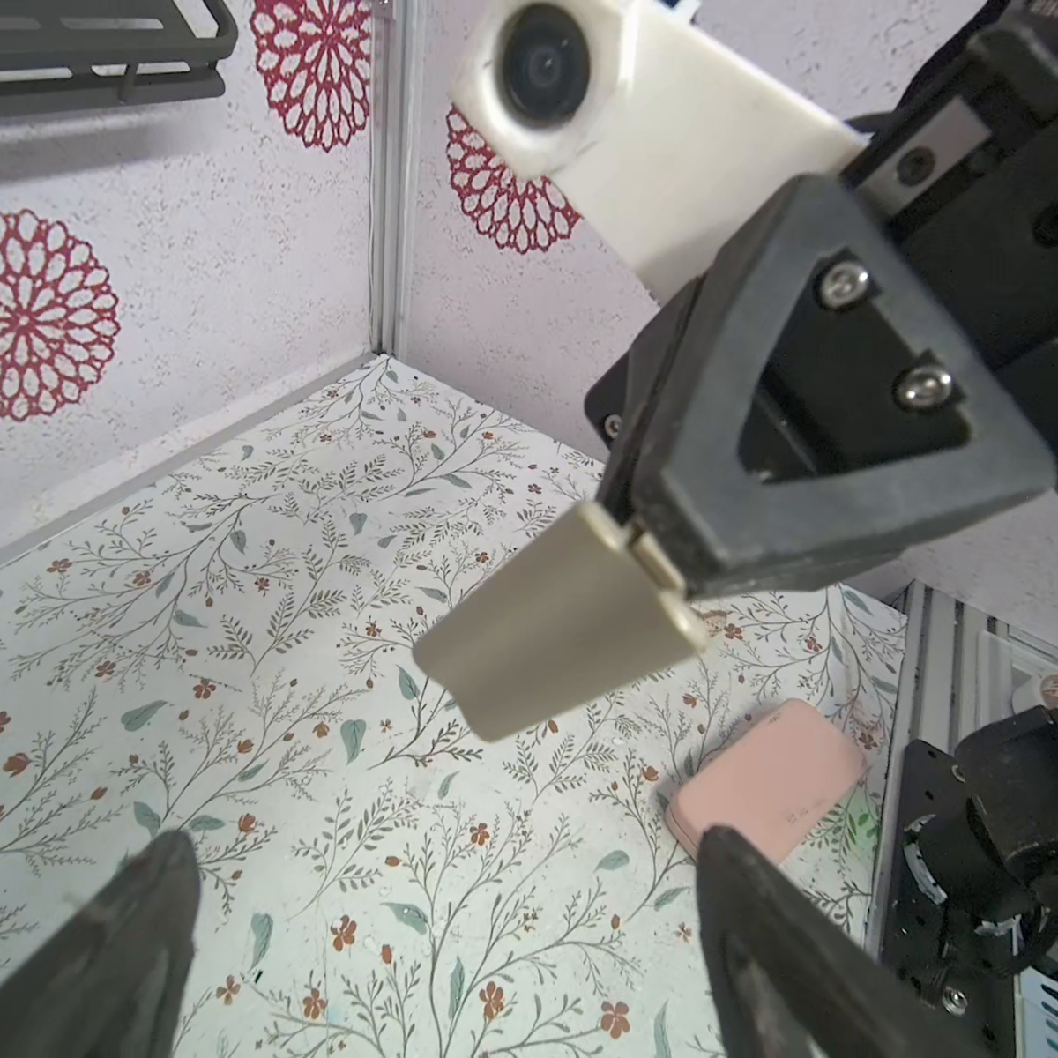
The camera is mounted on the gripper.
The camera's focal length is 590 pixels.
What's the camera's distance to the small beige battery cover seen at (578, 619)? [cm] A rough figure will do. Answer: About 8 cm.
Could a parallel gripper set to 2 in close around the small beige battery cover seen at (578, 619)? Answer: Yep.
